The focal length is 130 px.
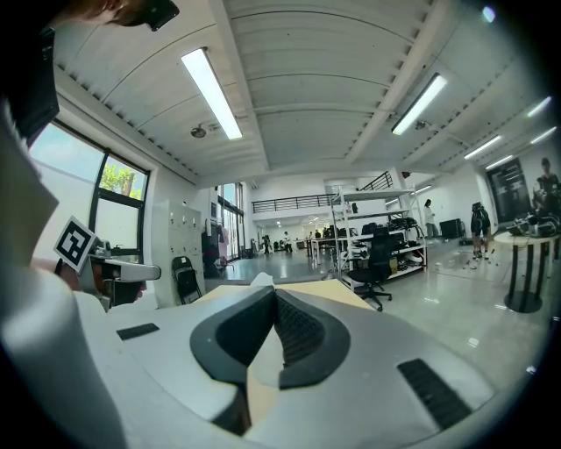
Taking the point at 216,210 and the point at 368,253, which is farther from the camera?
the point at 216,210

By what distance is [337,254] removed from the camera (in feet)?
8.610

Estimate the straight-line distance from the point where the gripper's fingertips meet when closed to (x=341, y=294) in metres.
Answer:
0.809

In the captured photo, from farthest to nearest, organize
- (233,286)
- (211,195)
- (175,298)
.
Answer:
(211,195), (175,298), (233,286)

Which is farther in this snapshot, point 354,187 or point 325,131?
point 354,187

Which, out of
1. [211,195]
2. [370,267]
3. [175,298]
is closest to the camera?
[175,298]

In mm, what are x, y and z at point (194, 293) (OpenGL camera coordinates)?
(-1407, -1147, -1853)

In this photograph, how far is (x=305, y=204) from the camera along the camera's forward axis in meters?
4.782

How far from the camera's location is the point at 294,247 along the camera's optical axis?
198.46 inches

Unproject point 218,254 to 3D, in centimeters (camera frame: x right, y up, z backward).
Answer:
(-154.5, -77.6, -321.9)

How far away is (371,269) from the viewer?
1.785m

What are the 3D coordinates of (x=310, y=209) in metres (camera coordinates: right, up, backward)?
(1.186, 0.574, -4.750)

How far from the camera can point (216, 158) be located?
236.1 cm

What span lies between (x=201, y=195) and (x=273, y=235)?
295.5cm

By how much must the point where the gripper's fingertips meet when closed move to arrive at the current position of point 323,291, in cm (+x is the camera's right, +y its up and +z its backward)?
(30.3, -39.0, -69.4)

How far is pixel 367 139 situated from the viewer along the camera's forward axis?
1.831m

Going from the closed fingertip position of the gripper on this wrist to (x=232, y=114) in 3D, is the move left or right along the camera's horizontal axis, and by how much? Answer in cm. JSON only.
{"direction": "left", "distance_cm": 48.9}

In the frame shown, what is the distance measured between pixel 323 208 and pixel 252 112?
4.033 metres

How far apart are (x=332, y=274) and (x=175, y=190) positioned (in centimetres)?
364.9

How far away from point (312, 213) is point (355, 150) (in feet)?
8.950

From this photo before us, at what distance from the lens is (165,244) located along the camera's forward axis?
1584mm

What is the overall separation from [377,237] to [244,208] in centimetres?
407.8

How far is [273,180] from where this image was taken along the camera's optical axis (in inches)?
200.53

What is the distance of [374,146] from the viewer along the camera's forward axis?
87.30 inches

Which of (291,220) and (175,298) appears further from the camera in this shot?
(291,220)

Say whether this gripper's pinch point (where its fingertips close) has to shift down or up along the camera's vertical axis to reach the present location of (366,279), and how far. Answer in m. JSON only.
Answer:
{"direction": "down", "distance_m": 0.670}

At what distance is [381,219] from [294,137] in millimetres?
5115
